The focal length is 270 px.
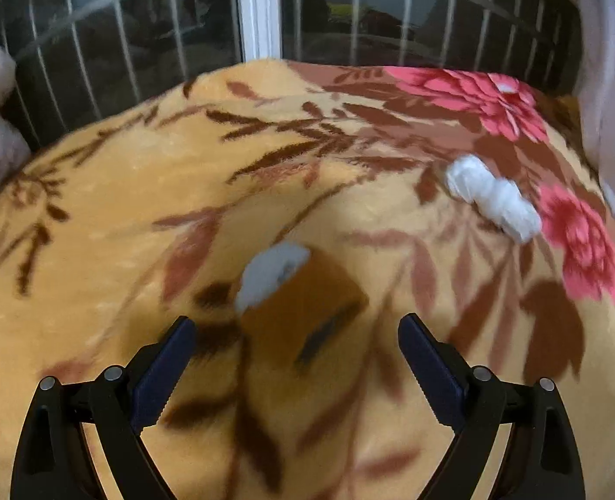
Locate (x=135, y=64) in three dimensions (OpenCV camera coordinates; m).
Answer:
(-0.323, -0.354, 0.338)

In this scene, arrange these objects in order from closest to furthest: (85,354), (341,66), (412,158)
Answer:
(85,354) < (412,158) < (341,66)

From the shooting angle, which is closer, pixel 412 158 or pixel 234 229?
pixel 234 229

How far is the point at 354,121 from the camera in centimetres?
25.0

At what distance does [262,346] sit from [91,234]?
160 millimetres

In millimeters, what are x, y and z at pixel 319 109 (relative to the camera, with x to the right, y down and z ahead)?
(14, -150, 260)

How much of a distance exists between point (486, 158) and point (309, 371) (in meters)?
0.281

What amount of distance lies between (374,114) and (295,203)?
16.8 cm

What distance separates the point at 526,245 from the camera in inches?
6.55

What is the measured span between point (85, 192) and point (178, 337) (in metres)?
0.204

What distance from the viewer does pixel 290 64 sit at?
0.980ft

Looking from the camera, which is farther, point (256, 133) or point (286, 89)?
point (286, 89)

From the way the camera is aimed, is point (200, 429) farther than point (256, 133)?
No

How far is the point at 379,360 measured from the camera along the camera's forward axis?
0.121 metres

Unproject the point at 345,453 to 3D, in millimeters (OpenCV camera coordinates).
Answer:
(18, 92, 95)

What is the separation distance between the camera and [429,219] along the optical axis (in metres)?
0.177

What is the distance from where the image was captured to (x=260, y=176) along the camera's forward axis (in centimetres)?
19.4

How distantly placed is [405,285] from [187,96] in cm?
32.5

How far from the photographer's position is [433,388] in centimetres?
7.8

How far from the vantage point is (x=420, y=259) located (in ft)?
0.510

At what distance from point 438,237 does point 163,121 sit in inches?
11.66

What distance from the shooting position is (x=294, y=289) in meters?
0.139

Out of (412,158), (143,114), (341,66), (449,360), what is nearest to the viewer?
(449,360)
